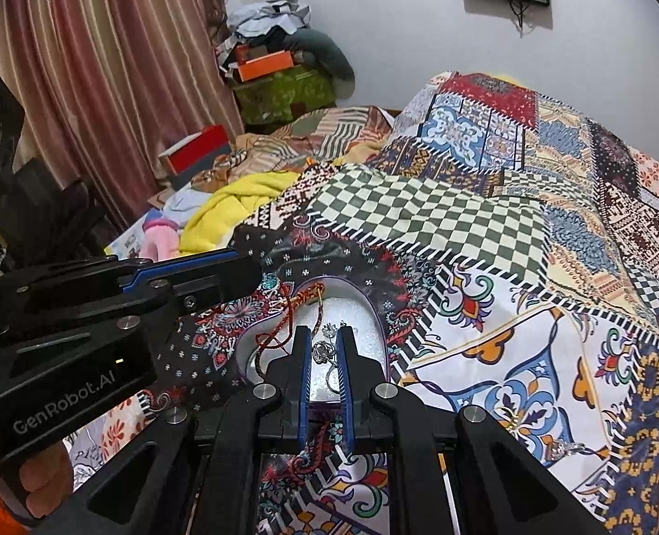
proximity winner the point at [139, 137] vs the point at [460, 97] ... The point at [460, 97].
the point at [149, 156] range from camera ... 132.7 centimeters.
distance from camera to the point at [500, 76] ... 93.5 centimeters.
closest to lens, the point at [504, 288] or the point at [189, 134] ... The point at [504, 288].
